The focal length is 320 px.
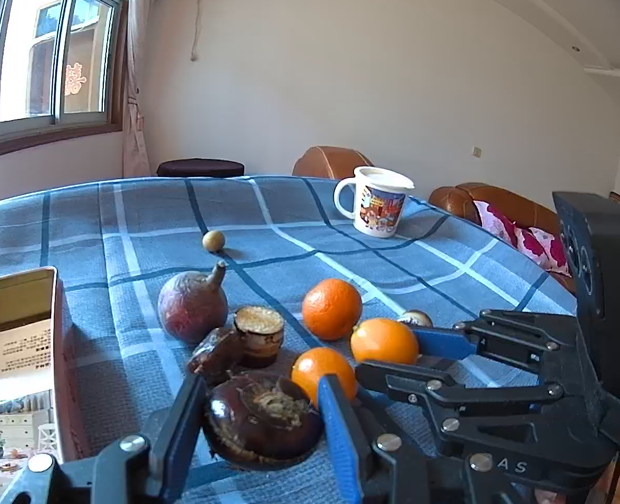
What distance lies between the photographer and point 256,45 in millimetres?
2119

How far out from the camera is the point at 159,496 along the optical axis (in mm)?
51

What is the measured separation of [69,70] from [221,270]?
6.909 feet

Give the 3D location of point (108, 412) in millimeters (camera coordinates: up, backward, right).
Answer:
(-88, -135, -111)

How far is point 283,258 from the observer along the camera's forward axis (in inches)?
14.45

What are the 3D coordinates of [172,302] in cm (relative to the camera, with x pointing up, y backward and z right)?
(-3.1, -19.0, -8.8)

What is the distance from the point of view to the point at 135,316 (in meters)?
0.22

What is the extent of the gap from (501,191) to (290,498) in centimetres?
303.4

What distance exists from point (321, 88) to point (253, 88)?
52.9 cm

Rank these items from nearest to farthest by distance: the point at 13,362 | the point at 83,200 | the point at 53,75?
the point at 13,362
the point at 83,200
the point at 53,75

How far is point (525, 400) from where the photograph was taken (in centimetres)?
10.6

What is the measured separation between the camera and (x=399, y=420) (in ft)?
0.57

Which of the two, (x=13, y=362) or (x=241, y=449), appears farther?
(x=13, y=362)

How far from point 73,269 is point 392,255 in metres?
0.41

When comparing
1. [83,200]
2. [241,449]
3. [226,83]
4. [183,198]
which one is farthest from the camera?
[226,83]

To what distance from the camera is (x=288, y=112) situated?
2.37m

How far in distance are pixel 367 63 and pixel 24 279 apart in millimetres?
2696

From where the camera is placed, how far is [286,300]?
283 mm

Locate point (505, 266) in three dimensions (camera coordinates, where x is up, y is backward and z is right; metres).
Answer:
(-0.010, -0.411, 0.292)

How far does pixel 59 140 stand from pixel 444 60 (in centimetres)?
289.6

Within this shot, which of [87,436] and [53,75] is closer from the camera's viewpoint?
[87,436]

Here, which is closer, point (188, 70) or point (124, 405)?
point (124, 405)

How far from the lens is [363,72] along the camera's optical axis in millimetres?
2275
